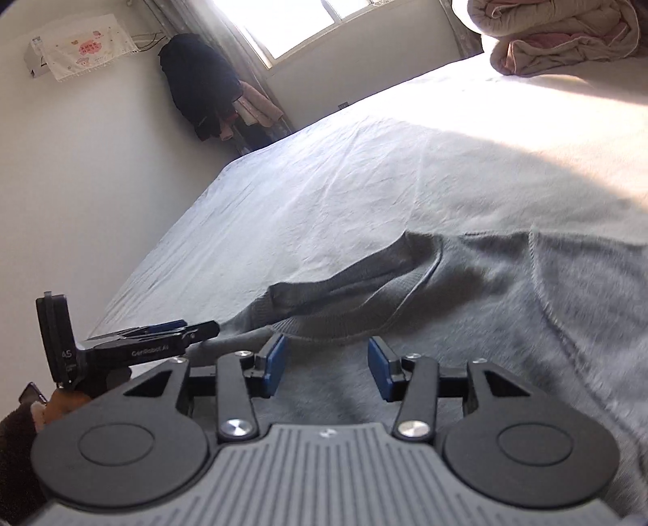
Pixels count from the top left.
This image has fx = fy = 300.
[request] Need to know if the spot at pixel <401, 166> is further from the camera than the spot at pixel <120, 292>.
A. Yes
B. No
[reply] B
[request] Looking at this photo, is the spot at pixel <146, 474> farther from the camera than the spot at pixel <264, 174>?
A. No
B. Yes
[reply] A
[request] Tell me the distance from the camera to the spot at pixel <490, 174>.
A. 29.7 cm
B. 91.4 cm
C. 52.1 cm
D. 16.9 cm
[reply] A
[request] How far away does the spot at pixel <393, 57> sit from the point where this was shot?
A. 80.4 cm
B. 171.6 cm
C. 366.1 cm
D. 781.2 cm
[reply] B
